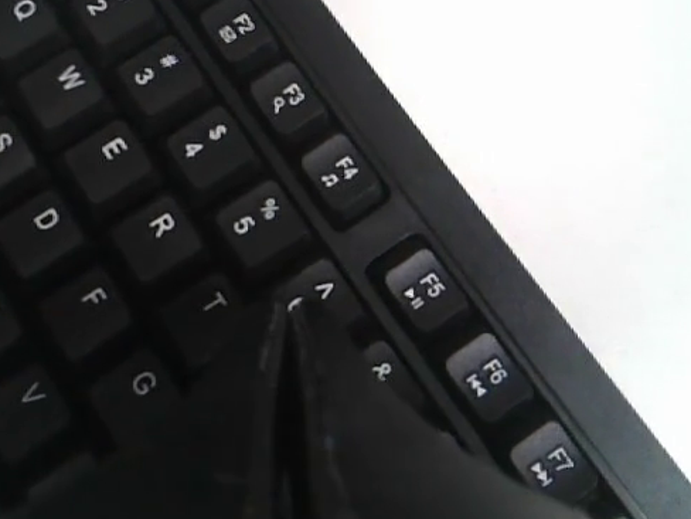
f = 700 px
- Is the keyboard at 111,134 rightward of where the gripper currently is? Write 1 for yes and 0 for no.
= 0
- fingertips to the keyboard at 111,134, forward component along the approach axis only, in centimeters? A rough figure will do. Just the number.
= 4
